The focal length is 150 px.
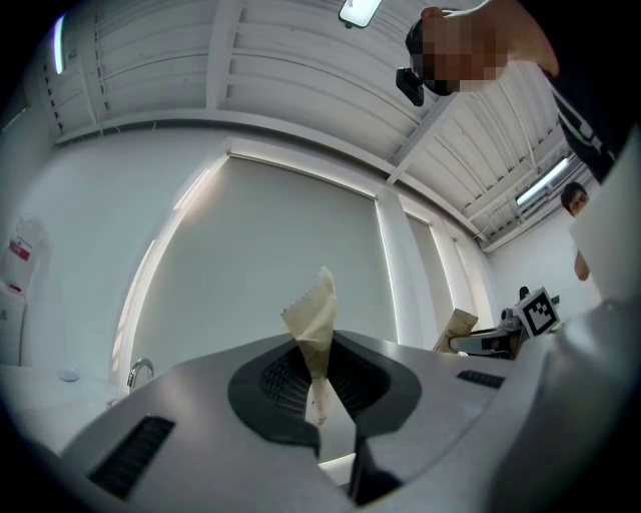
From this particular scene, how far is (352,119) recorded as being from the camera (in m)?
1.214

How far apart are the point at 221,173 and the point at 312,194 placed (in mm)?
811

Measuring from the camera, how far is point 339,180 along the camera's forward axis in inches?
59.18

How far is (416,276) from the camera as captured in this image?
108.9cm

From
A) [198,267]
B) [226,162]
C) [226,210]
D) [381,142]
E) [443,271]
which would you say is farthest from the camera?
[443,271]

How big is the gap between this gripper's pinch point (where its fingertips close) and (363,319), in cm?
94.9

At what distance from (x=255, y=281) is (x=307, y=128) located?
1.378m

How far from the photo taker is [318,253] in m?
1.043

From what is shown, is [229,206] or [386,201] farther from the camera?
[386,201]

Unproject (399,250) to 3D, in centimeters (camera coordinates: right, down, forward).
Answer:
(68.1, -5.1, 124.3)

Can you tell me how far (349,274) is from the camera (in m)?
1.066

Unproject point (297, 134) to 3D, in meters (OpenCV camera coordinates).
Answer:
(-0.221, -1.146, 1.183)

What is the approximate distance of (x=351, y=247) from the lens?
1189 mm

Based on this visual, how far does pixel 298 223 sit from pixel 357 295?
660 millimetres

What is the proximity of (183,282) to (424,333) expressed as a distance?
1.509 metres

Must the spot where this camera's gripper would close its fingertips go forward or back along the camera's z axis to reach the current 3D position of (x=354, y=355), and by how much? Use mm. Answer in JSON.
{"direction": "back", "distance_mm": 43}

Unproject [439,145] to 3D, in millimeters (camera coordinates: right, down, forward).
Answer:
(1438, -1361, 1318)

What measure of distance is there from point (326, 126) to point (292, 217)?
3.627ft

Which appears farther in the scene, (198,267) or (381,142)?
(381,142)

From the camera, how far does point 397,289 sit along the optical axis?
1.153 metres

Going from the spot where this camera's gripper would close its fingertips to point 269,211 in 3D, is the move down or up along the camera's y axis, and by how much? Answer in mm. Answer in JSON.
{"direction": "up", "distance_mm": 380}

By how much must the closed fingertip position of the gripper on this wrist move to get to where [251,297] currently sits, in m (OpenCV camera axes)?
(-0.376, 0.160, 0.635)

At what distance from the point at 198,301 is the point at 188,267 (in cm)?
20.2

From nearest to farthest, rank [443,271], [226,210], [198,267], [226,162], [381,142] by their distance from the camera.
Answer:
[198,267], [226,210], [226,162], [381,142], [443,271]

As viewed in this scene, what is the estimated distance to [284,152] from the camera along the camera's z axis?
122.9 cm

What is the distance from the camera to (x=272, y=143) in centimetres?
117.6

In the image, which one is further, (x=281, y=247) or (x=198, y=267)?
(x=281, y=247)
